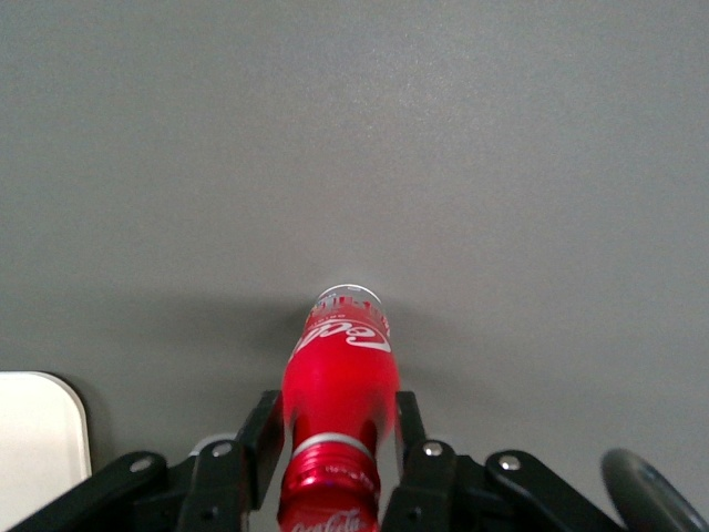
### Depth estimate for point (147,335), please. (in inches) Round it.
approximately 11 in

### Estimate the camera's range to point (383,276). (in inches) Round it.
approximately 11 in

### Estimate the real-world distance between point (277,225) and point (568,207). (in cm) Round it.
approximately 19 cm

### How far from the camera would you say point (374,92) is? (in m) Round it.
approximately 0.26 m

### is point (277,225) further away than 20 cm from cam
yes

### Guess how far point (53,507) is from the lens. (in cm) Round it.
approximately 9 cm

